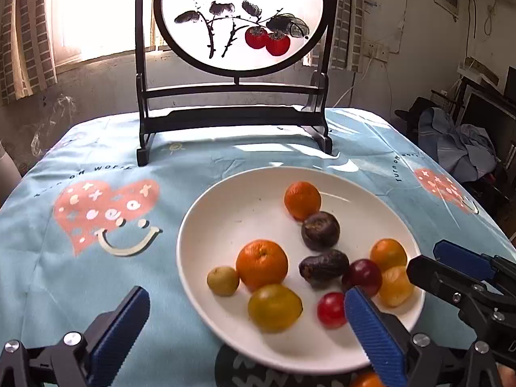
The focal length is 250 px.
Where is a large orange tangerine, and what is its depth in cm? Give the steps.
Location: (261, 264)
Edges: (236, 271), (286, 256)
Apparent size = sqrt((286 - 236)**2 + (271 - 256)**2) = 52 px
Real size ~ 4.4 cm
Distance = focal length * real size / apparent size = 250 * 4.4 / 52 = 21.2 cm
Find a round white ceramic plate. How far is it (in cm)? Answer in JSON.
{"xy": [206, 212], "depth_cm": 26.5}
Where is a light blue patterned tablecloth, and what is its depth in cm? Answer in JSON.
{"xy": [45, 244], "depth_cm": 22.4}
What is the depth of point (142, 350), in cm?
16.7
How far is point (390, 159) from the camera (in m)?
0.430
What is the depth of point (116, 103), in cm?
87.6
